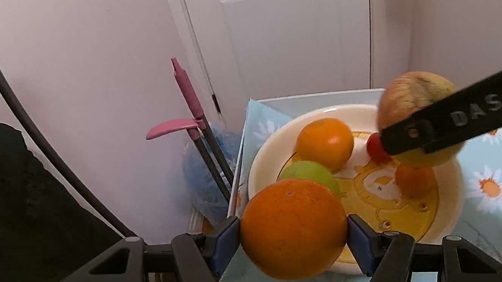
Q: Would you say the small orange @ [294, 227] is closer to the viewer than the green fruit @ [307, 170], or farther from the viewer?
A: Closer
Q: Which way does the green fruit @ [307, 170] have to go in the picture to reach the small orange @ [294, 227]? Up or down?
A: Down
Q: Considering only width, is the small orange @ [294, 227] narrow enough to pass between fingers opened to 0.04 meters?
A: No
